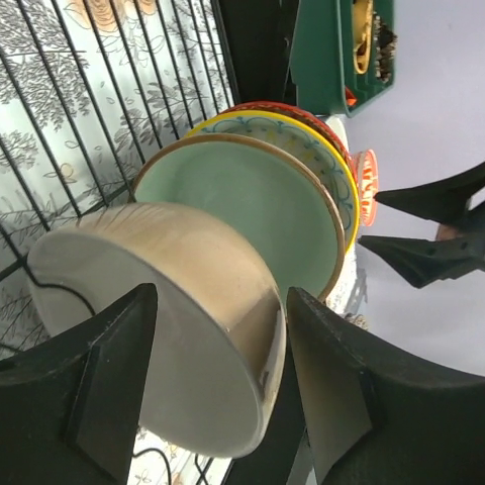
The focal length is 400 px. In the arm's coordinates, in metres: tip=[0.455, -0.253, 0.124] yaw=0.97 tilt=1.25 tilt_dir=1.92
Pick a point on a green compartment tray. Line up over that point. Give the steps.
Green compartment tray: pixel (323, 35)
Where the gripper would land: (220, 294)
Gap right in the image: about 0.196 m
Gap up in the image: about 0.195 m
Image right, in the arm's axes = (cos(yaw), sin(yaw)) = (cos(0.97), sin(0.97)) = (0.565, 0.825)
Image up, in the arm's axes = (-sin(yaw), cos(yaw)) = (-0.825, 0.565)
Move = gap right * image right + gap up * image up = 0.196 * (0.565, 0.825) + 0.195 * (-0.825, 0.565) = (-0.050, 0.272) m
Target = tip + move = (0.455, -0.253) + (-0.050, 0.272) = (0.405, 0.019) m
Distance to move = sqrt((-0.050)^2 + 0.272^2) = 0.277 m
Lined up before moving (within 0.02 m)? 0.277 >= 0.02, so no
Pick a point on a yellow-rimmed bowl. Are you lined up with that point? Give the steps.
Yellow-rimmed bowl: pixel (289, 135)
Where the gripper would land: (220, 294)
Gap right in the image: about 0.071 m
Gap up in the image: about 0.077 m
Image right, in the arm's axes = (cos(yaw), sin(yaw)) = (cos(0.97), sin(0.97)) = (0.565, 0.825)
Image up, in the arm's axes = (-sin(yaw), cos(yaw)) = (-0.825, 0.565)
Move = gap right * image right + gap up * image up = 0.071 * (0.565, 0.825) + 0.077 * (-0.825, 0.565) = (-0.023, 0.102) m
Target = tip + move = (0.455, -0.253) + (-0.023, 0.102) = (0.432, -0.151) m
Distance to move = sqrt((-0.023)^2 + 0.102^2) = 0.105 m
Lined up (within 0.02 m)? 0.105 >= 0.02, so no
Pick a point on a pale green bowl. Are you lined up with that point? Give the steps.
Pale green bowl: pixel (235, 177)
Where the gripper would land: (220, 294)
Gap right in the image: about 0.050 m
Gap up in the image: about 0.053 m
Image right, in the arm's axes = (cos(yaw), sin(yaw)) = (cos(0.97), sin(0.97)) = (0.565, 0.825)
Image up, in the arm's axes = (-sin(yaw), cos(yaw)) = (-0.825, 0.565)
Move = gap right * image right + gap up * image up = 0.050 * (0.565, 0.825) + 0.053 * (-0.825, 0.565) = (-0.015, 0.071) m
Target = tip + move = (0.455, -0.253) + (-0.015, 0.071) = (0.440, -0.182) m
Distance to move = sqrt((-0.015)^2 + 0.071^2) = 0.073 m
Lined up (within 0.02 m)? 0.073 >= 0.02, so no
